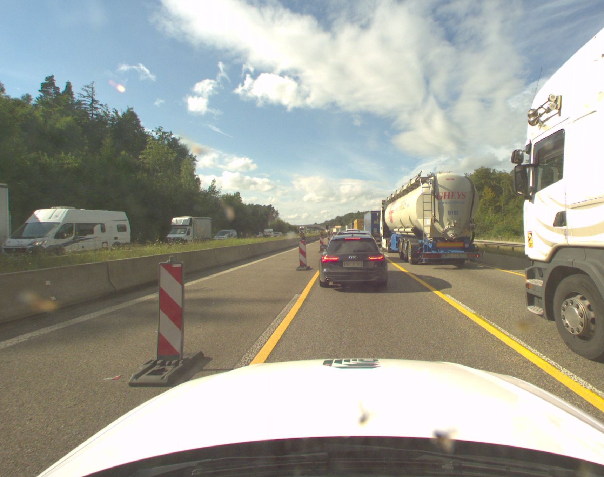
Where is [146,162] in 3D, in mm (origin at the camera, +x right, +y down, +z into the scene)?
(-22028, -10882, 52577)

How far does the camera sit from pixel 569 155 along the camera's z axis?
3.72m

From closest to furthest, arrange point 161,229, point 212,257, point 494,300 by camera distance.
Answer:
point 494,300
point 212,257
point 161,229

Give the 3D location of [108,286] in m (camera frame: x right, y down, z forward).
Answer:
(-4.80, 1.18, 9.39)

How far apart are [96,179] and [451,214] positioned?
139 feet

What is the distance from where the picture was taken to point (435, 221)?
486 inches

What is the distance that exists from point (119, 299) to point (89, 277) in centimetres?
105

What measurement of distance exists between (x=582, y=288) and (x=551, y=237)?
792 millimetres

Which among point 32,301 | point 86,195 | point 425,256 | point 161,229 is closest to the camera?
point 32,301

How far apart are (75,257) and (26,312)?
134 inches

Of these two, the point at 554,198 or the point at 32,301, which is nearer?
the point at 554,198

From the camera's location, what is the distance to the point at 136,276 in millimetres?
10614

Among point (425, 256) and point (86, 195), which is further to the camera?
point (86, 195)

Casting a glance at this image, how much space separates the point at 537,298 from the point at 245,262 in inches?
572

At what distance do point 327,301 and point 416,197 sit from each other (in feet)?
23.5

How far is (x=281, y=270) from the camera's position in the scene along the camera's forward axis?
552 inches

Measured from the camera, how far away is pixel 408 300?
285 inches

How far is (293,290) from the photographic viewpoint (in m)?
8.97

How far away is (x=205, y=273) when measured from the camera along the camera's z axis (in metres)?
13.3

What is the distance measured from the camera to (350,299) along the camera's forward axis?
7595mm

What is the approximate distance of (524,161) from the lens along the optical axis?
4381mm

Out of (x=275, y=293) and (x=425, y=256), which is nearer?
(x=275, y=293)

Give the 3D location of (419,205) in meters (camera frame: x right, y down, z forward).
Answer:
(4.67, -1.28, 12.85)
